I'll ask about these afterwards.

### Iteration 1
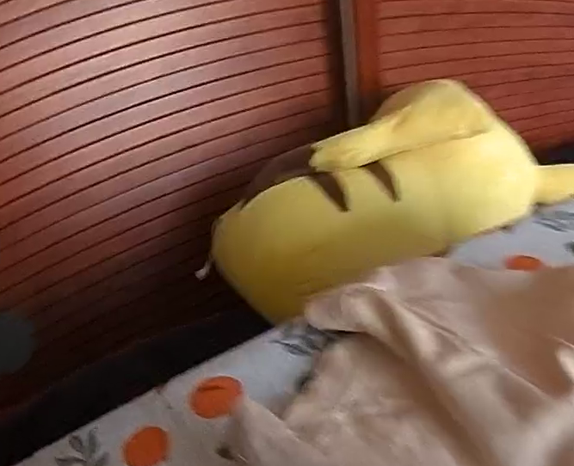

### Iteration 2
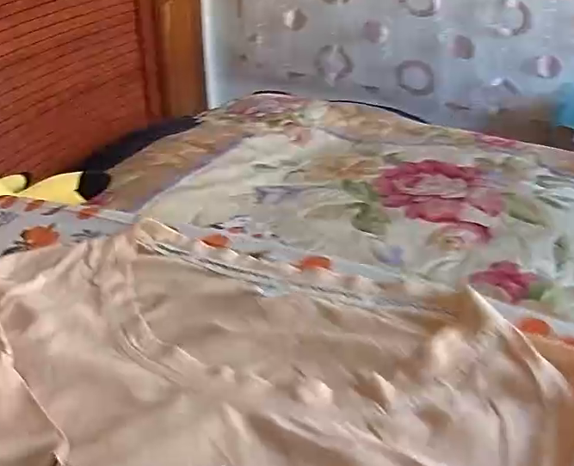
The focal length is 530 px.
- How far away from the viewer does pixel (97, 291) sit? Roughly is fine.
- 34 cm
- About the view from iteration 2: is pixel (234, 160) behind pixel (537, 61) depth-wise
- no
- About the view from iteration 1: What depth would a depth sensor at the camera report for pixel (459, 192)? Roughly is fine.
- 64 cm
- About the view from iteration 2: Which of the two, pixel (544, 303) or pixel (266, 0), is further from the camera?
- pixel (266, 0)
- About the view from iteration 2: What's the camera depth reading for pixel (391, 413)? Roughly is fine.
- 24 cm
